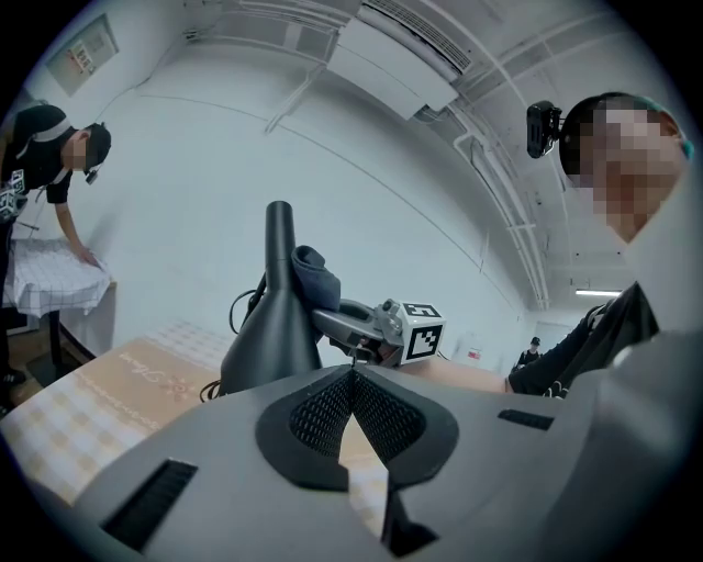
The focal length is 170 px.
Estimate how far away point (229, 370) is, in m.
0.138
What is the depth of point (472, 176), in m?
1.729
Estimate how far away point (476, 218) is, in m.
1.820
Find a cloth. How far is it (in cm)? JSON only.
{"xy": [321, 285], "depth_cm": 20.0}
